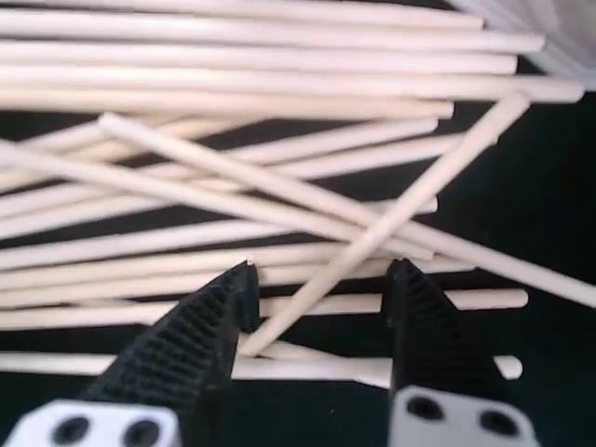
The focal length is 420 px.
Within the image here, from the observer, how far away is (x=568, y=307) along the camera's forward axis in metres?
0.13

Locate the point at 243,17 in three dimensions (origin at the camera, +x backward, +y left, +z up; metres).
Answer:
(-0.105, 0.012, 0.050)

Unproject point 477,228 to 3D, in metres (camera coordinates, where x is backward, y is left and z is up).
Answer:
(-0.122, -0.053, -0.003)

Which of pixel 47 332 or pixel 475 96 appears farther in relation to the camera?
pixel 47 332

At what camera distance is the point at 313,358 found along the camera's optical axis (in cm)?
13.7

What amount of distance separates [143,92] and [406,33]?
0.07 metres

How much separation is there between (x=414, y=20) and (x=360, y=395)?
114mm

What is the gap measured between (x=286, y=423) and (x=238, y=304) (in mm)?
60

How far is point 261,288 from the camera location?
0.13 metres

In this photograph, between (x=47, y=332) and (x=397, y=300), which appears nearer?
(x=397, y=300)

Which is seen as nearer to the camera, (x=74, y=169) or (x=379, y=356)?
(x=74, y=169)

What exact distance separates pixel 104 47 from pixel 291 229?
0.222 feet

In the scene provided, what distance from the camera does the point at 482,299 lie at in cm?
12.7

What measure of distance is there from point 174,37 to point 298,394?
0.12 m

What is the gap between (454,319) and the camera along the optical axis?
100 mm

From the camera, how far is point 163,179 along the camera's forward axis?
0.381ft

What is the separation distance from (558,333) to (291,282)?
0.08m

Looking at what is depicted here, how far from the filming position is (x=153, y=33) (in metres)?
0.10

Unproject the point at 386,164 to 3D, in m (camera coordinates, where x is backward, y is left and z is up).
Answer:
(-0.114, -0.026, 0.014)

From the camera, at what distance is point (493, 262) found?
0.12 m

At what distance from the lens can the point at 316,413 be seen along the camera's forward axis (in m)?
0.15
